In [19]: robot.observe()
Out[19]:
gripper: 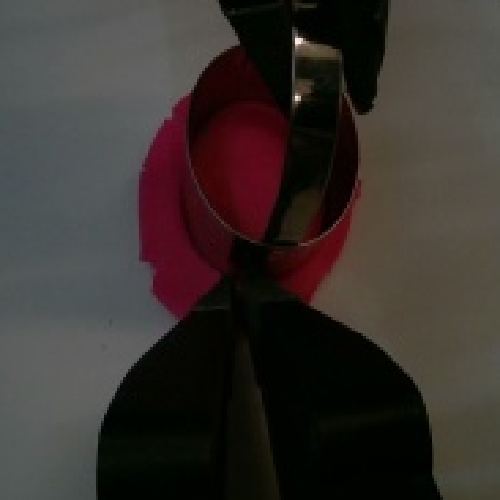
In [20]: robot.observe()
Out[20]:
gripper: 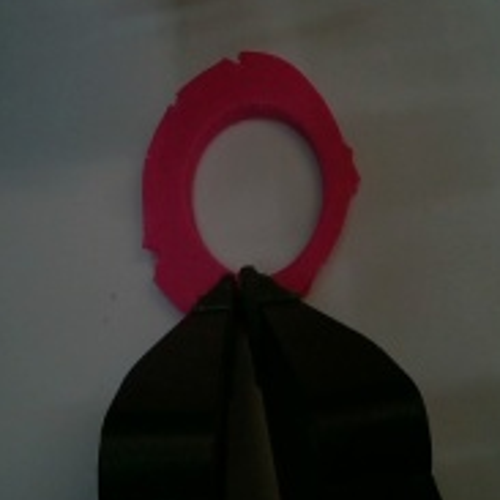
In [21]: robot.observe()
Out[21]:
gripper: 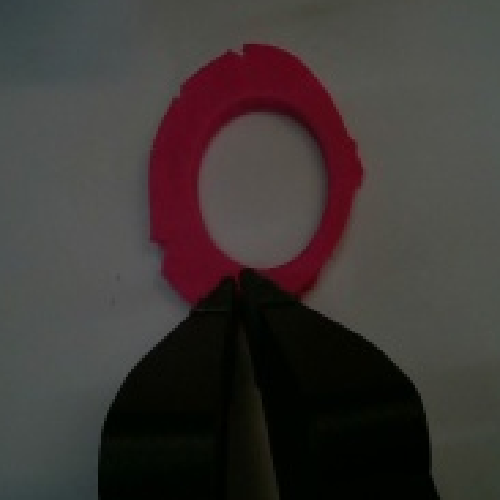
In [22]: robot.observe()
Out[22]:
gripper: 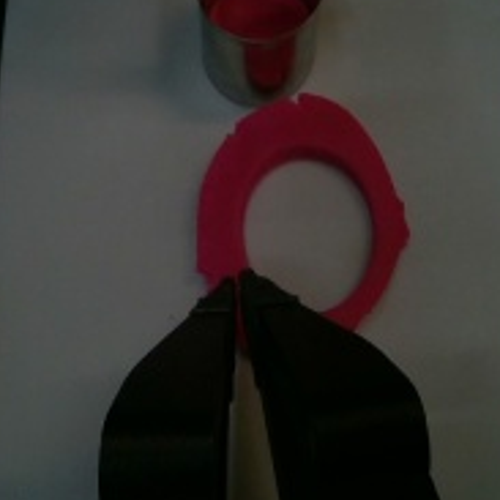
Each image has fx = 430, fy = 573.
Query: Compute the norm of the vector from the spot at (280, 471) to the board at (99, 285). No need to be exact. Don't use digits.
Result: Ten centimetres
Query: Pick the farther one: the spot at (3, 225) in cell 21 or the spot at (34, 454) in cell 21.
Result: The spot at (3, 225) in cell 21
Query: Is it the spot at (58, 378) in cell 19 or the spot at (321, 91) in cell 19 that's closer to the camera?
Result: The spot at (321, 91) in cell 19
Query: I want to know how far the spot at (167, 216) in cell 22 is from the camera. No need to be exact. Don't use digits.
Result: Eighteen centimetres
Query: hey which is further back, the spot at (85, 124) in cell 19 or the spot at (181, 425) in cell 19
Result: The spot at (85, 124) in cell 19
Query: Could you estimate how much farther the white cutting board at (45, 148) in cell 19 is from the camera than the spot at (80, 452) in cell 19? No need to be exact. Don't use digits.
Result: Four centimetres
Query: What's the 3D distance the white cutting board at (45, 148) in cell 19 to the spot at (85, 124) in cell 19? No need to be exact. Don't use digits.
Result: Two centimetres
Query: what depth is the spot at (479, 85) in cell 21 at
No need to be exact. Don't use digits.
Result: Eighteen centimetres
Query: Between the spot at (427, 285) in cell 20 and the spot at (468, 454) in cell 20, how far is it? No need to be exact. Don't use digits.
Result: Four centimetres
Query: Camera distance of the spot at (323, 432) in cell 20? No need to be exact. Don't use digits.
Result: Seven centimetres
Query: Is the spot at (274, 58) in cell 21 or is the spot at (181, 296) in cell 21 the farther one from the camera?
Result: The spot at (274, 58) in cell 21
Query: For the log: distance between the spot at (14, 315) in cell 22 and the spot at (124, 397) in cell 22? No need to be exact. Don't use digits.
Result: Twelve centimetres
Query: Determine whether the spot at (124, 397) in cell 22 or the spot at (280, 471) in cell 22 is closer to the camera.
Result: The spot at (124, 397) in cell 22
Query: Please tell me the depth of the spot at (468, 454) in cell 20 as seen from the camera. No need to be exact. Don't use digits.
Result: Fourteen centimetres
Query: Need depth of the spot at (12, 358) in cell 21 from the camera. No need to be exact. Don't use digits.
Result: Sixteen centimetres
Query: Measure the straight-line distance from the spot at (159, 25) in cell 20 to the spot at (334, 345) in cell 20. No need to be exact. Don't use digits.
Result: Fifteen centimetres
